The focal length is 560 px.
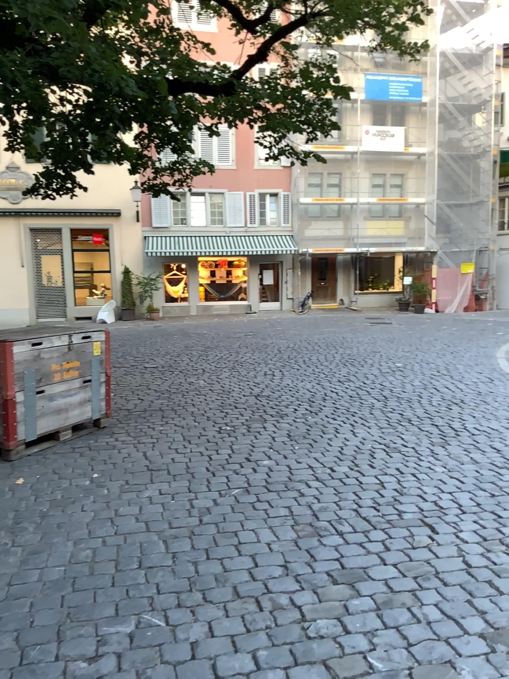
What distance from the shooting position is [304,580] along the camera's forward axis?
2.63 meters

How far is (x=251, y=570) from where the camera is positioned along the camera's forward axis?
273 cm

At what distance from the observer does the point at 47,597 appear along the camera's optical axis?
2521mm

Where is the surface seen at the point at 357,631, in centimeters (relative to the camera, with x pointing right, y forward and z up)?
(42, 226, -120)

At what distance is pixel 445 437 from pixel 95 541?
315 cm

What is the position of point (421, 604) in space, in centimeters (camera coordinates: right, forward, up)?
(73, 244, -118)

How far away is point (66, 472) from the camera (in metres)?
4.10

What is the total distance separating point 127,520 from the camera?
10.8ft

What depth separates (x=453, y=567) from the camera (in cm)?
275

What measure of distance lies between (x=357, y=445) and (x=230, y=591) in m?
2.42

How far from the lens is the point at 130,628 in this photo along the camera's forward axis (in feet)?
7.50

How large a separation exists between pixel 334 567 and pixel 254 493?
1046 mm

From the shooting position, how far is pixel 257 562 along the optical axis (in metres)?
2.81

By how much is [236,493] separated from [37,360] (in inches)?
82.5

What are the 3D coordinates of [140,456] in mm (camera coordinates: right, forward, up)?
(-901, 4484, -991)

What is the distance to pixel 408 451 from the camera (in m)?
4.59
